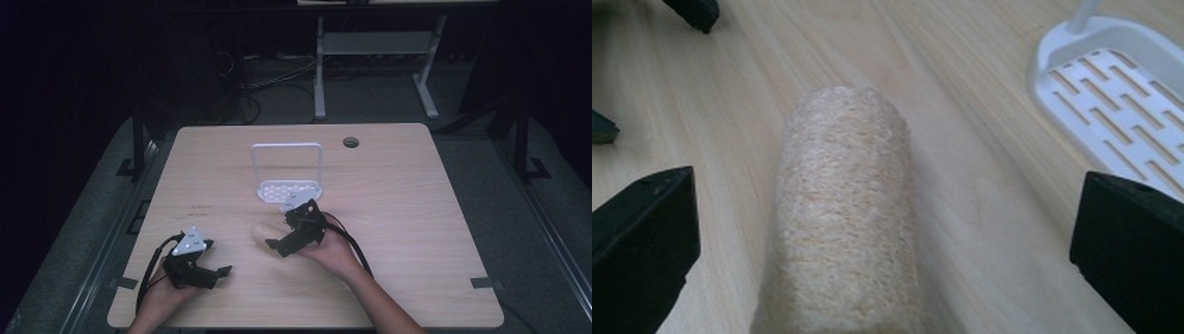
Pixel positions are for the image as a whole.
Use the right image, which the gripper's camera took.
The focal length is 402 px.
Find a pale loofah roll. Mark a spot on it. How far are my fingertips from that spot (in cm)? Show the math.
Where the fingertips would meet: at (875, 176), depth ≈ 11.2 cm
Pale loofah roll: at (845, 228), depth ≈ 10.9 cm
Forward = object depth - fingertip depth = 10.9 - 11.2 = -0.3 cm
Right of the fingertips ≈ -0.8 cm
Down from the fingertips ≈ 1.4 cm
Total distance = √(forward² + right² + down²) = √((-0.3)² + (-0.8)² + 1.4²) = 1.6 cm
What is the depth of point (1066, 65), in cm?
19.8
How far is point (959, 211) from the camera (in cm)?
16.1
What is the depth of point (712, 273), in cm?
15.3
